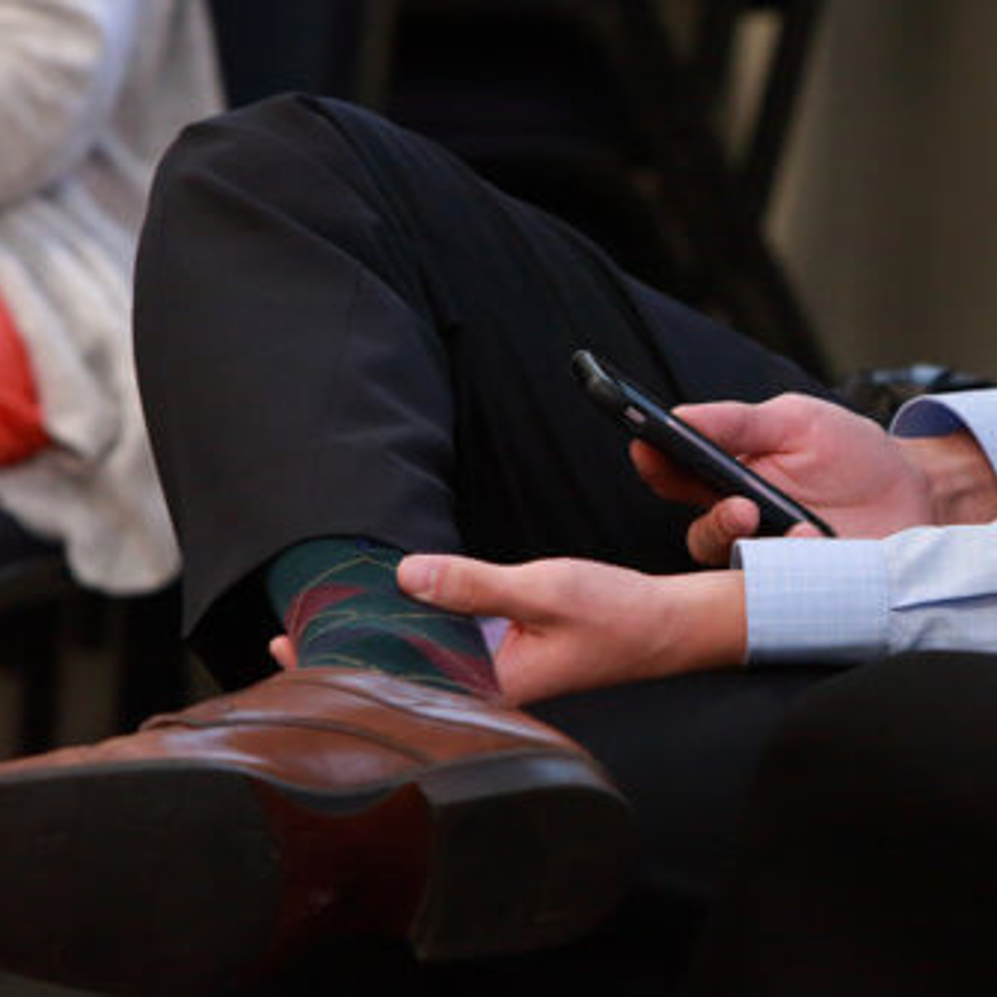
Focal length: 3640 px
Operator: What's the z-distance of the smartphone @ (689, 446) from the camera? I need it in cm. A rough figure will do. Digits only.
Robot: 170
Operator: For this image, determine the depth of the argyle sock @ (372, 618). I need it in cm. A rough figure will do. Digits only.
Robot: 156
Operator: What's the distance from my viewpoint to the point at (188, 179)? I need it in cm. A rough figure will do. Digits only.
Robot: 175
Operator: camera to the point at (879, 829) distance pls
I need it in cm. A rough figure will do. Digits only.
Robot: 137
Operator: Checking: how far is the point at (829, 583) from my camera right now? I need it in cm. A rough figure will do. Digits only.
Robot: 160
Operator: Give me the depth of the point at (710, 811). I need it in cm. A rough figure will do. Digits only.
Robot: 150
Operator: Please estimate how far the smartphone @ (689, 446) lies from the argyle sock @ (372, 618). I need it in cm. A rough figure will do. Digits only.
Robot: 21
